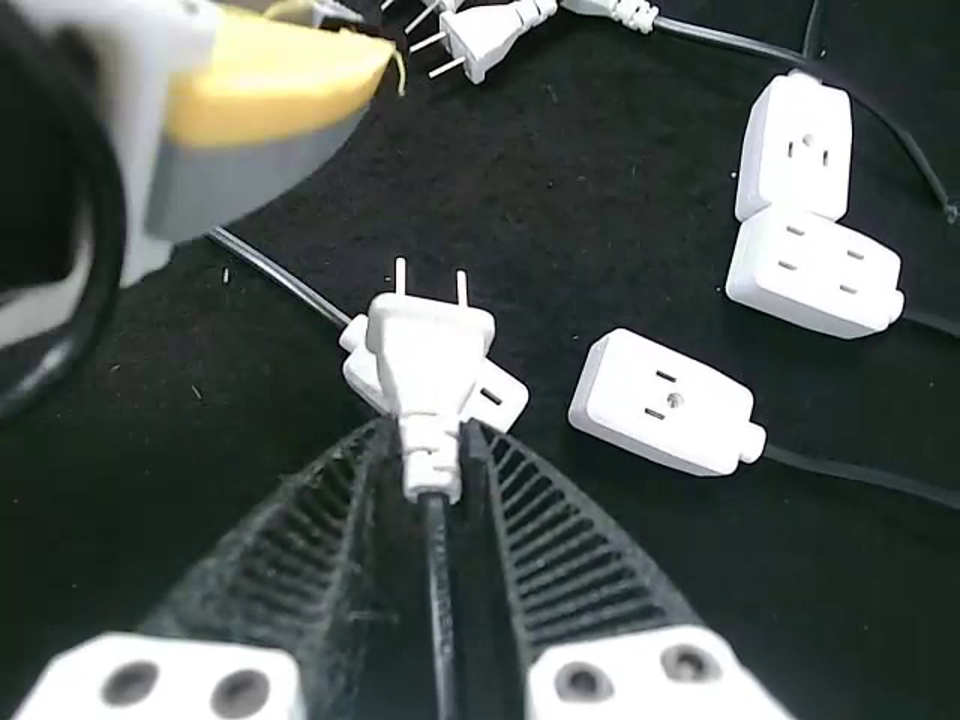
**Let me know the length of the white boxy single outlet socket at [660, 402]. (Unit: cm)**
5.8 centimeters

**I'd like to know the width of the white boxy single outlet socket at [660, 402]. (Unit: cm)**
3.2 centimeters

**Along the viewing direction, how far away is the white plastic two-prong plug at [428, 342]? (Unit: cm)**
12.7 centimeters

